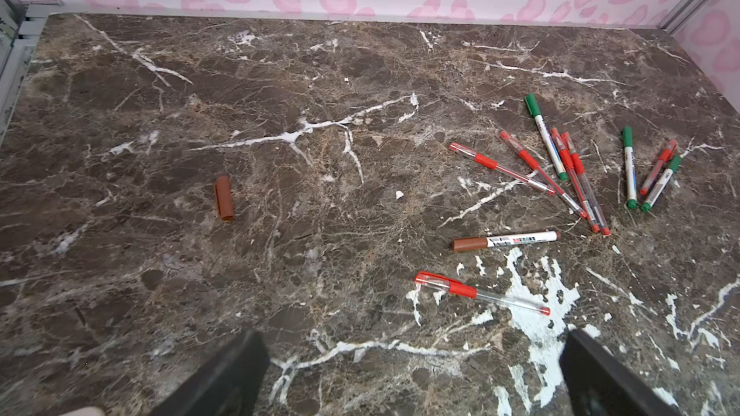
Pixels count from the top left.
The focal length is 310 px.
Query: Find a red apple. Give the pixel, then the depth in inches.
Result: Can't see any red apple
Query: What depth would a depth sensor at the camera report for the brown cap near (225,199)?
Result: 12.2 inches
